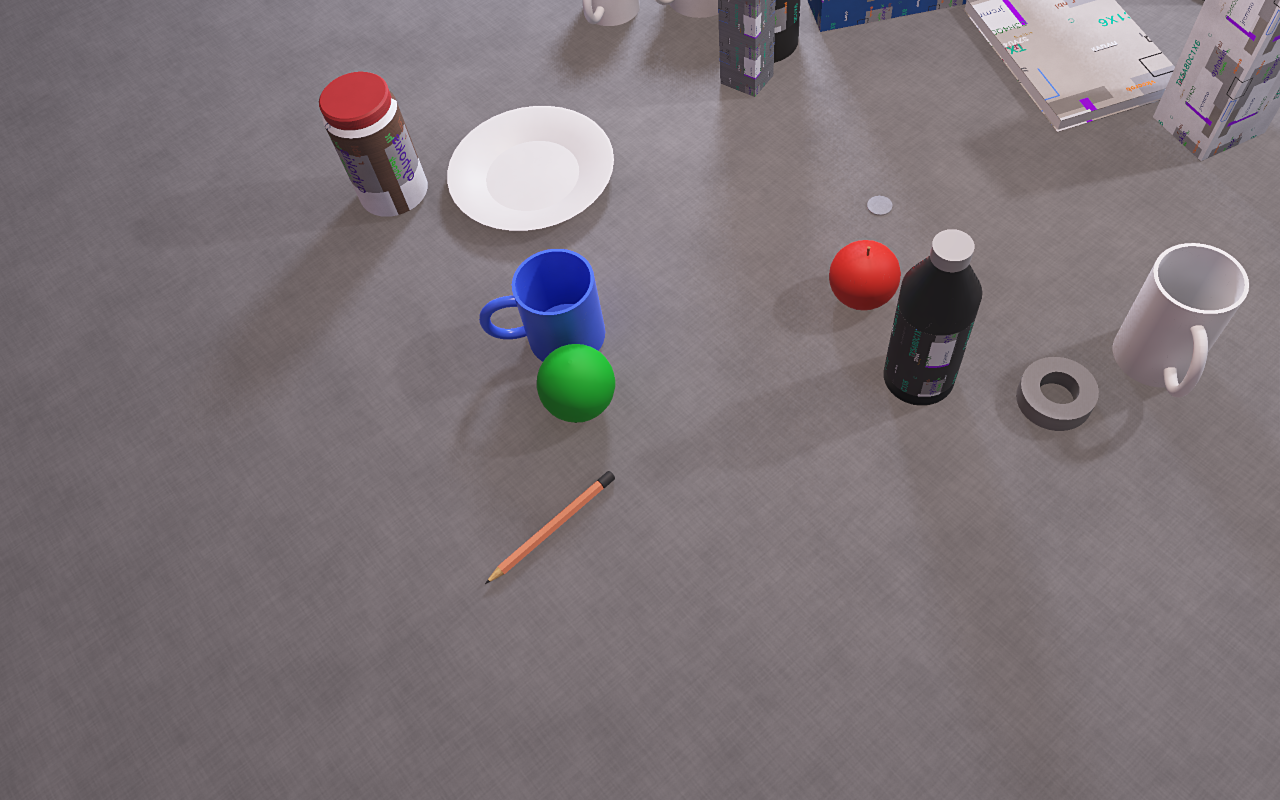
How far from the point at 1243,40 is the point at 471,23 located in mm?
799

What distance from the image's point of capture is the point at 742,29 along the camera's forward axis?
1.036 meters

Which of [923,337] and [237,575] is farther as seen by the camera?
[237,575]

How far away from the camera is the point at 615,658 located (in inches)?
31.47

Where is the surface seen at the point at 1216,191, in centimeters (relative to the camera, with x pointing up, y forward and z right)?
(19.9, 98.1, 55.0)

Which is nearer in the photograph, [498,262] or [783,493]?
[783,493]

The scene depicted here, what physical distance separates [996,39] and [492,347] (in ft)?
2.074

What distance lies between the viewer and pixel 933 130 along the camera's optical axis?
3.458 feet

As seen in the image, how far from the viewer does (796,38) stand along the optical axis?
3.684 ft

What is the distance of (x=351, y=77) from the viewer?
3.193ft

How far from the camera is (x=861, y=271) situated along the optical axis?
902 mm

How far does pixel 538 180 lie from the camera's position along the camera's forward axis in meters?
1.062

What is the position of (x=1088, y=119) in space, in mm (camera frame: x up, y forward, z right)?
(284, 1039, 454)

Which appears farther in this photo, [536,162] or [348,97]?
[536,162]

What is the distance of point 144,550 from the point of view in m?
0.886

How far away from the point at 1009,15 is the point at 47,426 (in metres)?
1.060

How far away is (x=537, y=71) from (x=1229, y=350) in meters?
0.753

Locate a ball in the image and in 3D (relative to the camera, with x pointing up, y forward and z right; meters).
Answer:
(575, 383), at (0.014, 0.859, -0.054)

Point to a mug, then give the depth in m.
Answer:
[1176,327], 0.811 m
